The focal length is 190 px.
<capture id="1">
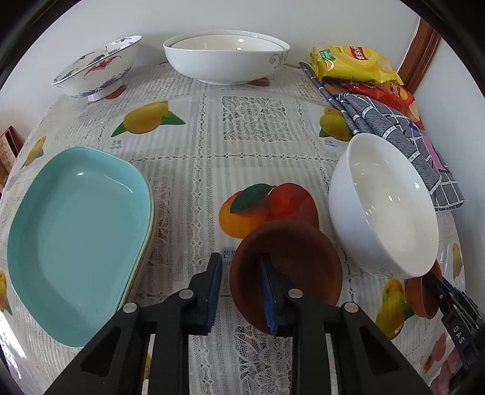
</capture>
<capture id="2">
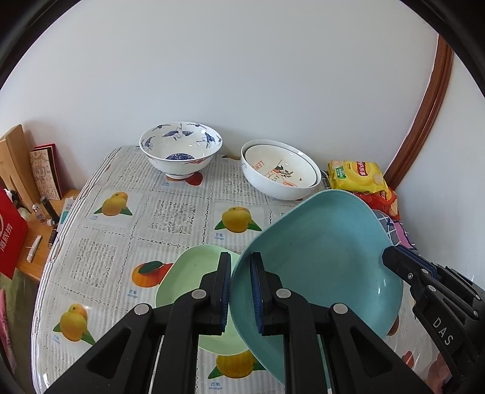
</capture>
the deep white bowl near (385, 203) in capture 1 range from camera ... 149 millimeters
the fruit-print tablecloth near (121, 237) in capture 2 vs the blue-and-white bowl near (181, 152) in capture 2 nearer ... the fruit-print tablecloth
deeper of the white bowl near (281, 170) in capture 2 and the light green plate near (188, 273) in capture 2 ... the white bowl
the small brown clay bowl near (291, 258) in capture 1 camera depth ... 120 millimeters
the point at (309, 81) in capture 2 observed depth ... 370 millimeters
